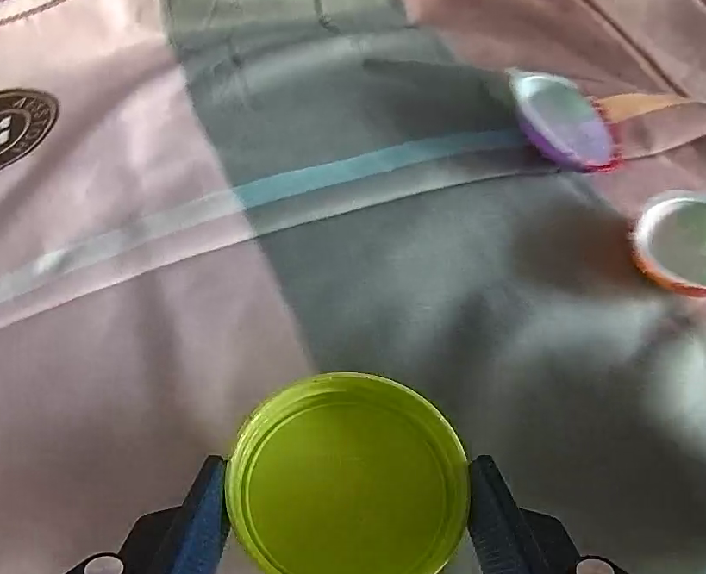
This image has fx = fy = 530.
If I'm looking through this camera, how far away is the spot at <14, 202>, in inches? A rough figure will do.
8 inches.

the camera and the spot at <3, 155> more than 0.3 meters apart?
no

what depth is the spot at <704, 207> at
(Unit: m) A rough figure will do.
About 0.20 meters from the camera.

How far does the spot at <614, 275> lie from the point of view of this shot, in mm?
About 197 millimeters.

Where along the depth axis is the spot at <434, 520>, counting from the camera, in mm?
It's roughly 112 millimeters from the lens.

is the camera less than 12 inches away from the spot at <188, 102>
yes

